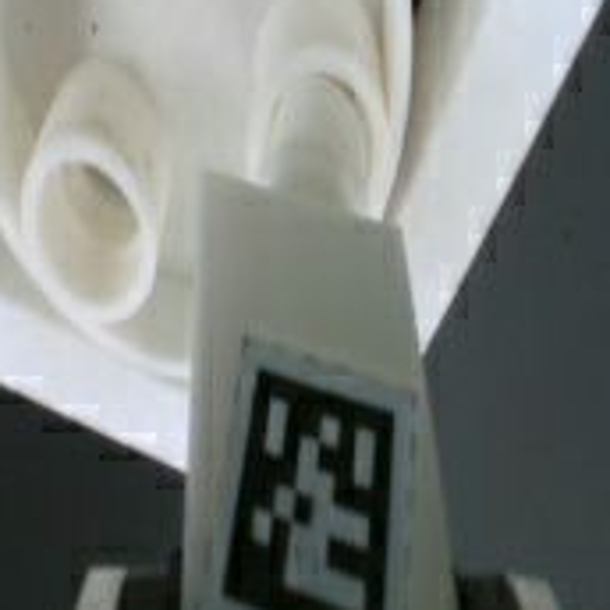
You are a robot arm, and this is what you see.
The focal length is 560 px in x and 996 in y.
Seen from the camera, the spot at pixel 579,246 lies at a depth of 7 in.
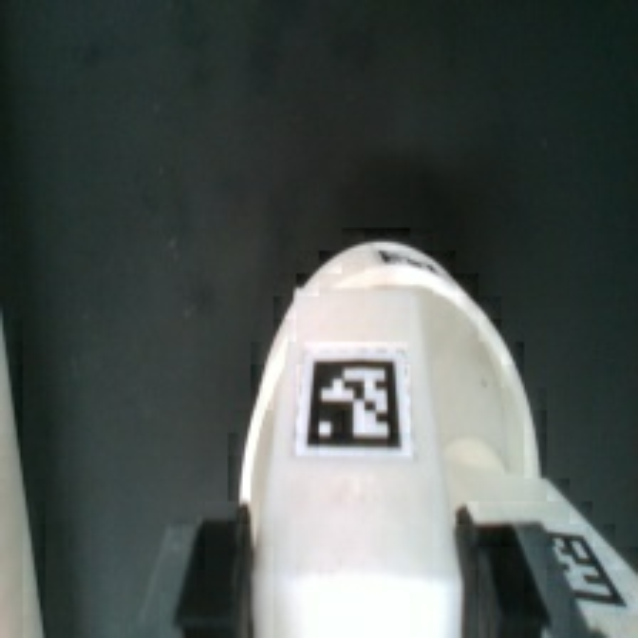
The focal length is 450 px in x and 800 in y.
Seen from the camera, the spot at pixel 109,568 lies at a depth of 7 in.
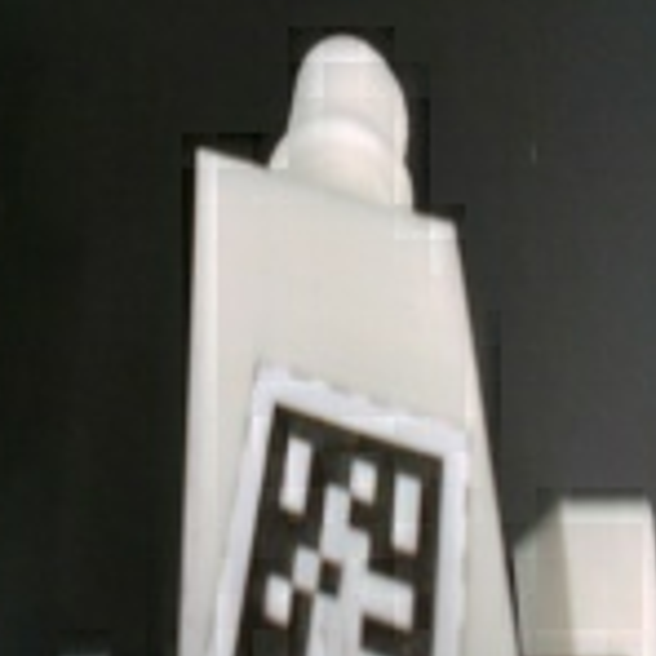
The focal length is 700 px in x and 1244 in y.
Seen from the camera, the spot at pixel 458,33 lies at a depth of 9 in.
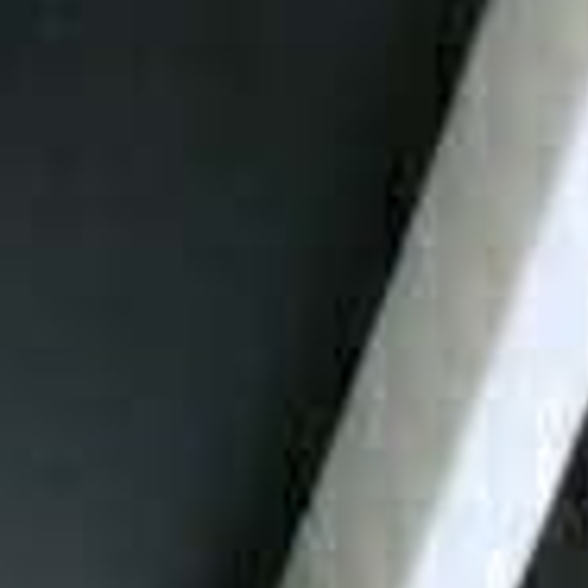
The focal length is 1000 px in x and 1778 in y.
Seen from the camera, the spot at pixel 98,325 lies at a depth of 7 in.
